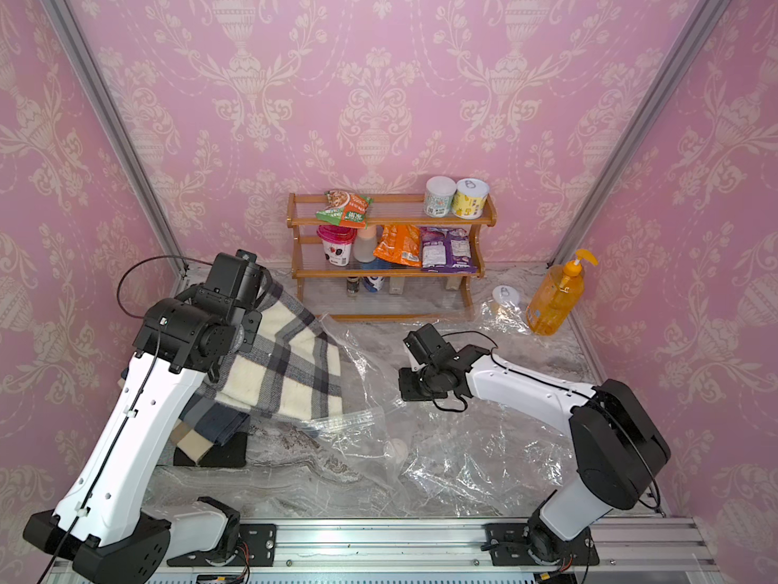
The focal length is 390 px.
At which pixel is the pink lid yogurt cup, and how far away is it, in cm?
(337, 241), 95.0 cm
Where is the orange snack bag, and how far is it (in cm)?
(398, 243), 102.2 cm
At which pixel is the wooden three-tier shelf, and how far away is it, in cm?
(352, 236), 94.2 cm
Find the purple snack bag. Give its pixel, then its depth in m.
(446, 249), 1.013 m
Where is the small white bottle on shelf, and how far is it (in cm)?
(365, 240), 97.8 cm
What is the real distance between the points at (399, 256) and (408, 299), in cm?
17.9
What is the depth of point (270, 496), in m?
0.81
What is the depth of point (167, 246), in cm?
116.7
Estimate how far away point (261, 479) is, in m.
0.84
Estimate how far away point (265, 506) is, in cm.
80.3
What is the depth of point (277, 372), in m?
0.75
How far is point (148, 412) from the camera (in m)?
0.39
